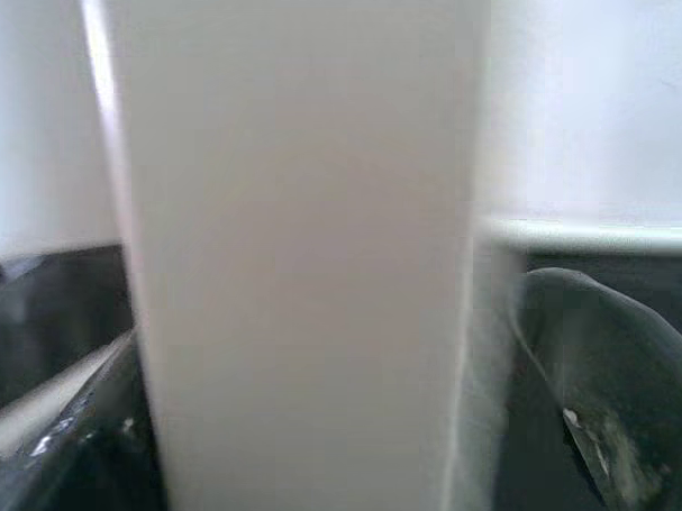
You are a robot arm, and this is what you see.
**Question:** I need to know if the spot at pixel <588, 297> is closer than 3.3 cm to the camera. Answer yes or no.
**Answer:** no

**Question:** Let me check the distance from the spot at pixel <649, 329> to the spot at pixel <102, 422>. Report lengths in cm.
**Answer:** 7.7 cm

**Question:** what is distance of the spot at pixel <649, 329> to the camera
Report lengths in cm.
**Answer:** 6.4 cm

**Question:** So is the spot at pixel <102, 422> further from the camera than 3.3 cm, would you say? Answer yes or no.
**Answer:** yes

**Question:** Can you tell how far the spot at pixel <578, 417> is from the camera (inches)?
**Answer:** 2.9 in

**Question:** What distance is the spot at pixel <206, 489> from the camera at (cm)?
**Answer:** 6.0 cm

